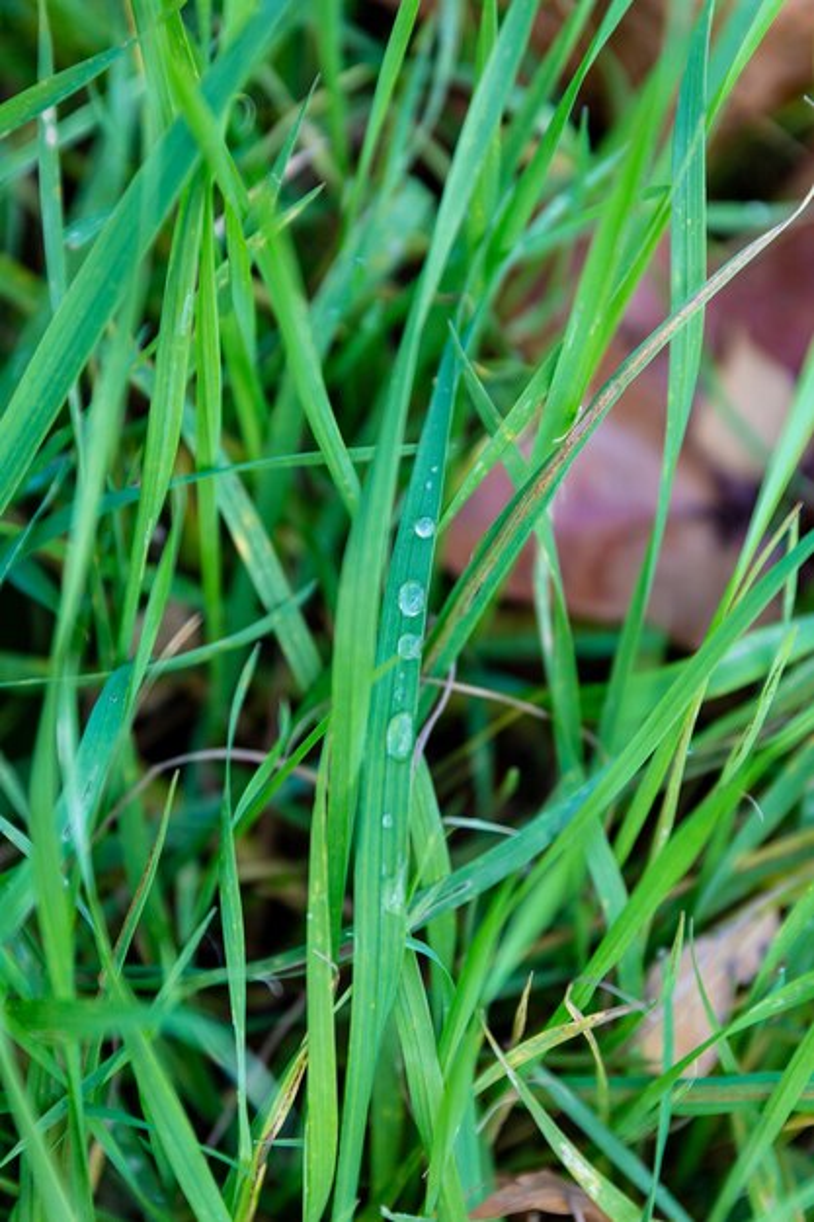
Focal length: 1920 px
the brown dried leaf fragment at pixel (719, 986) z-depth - 0.27 meters
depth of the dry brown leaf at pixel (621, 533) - 0.32 meters
